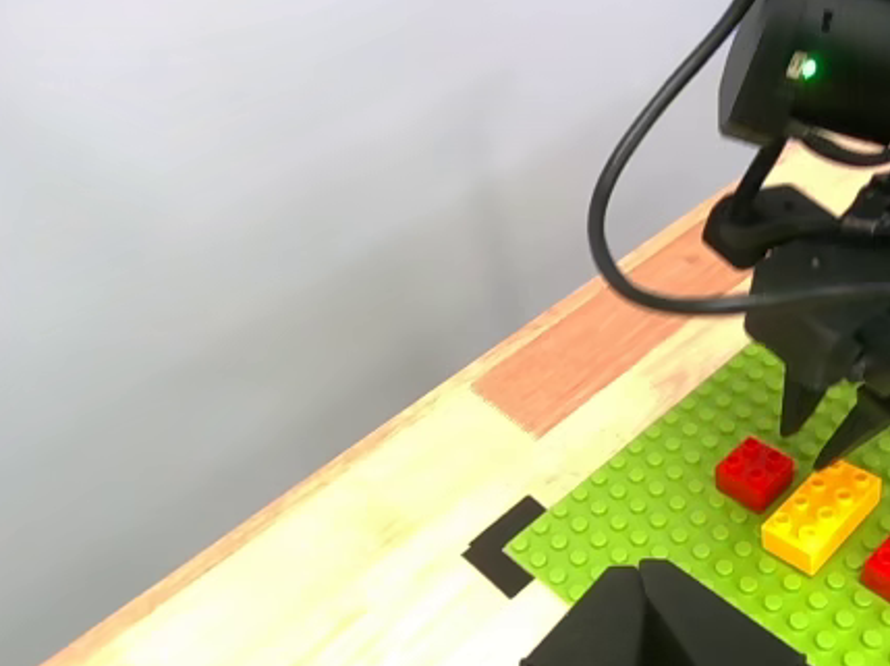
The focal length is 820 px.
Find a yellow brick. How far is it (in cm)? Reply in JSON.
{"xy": [826, 509], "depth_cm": 43.1}
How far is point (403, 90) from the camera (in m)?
1.028
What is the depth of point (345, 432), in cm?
123.5
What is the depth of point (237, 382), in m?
1.073
